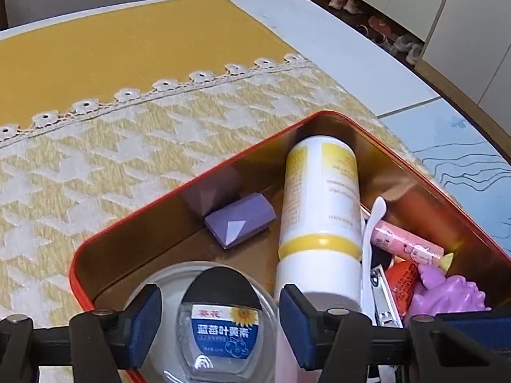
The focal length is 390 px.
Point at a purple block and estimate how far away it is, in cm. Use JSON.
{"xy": [240, 219], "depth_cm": 22.3}
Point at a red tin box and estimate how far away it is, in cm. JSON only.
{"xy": [171, 200], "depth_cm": 18.1}
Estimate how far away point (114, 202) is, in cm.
24.8
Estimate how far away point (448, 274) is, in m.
0.215
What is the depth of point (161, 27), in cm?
39.0
